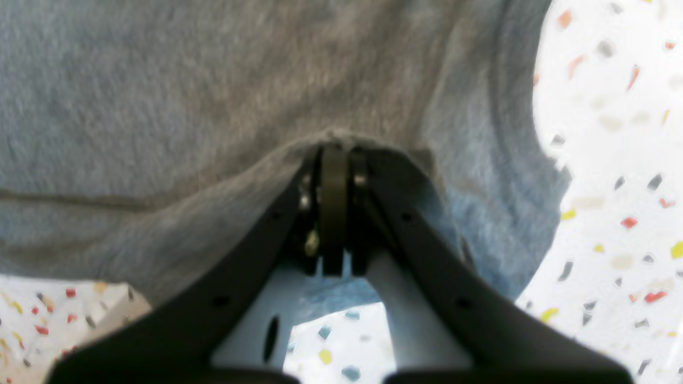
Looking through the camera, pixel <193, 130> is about 177 millimeters away.
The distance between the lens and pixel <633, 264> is 182 millimeters.
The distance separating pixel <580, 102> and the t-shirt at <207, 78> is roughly 203 millimeters.
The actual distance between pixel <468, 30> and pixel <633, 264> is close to 173 millimeters.
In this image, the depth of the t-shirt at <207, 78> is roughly 171 millimeters.
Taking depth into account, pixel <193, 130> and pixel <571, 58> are 209 millimeters apart.
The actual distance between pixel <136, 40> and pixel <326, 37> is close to 106 millimeters.
